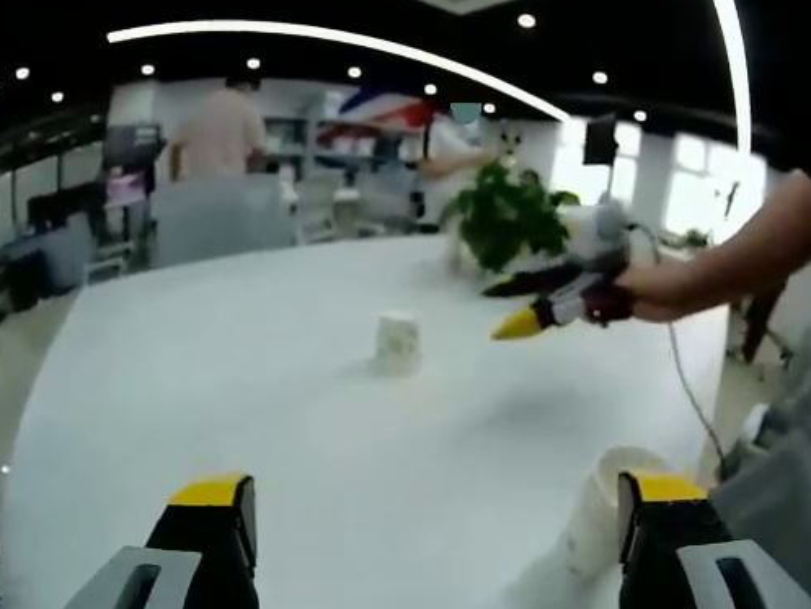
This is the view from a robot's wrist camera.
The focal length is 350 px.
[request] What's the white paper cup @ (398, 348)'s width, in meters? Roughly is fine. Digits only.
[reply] 0.06
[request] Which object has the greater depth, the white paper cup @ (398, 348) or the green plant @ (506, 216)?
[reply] green plant
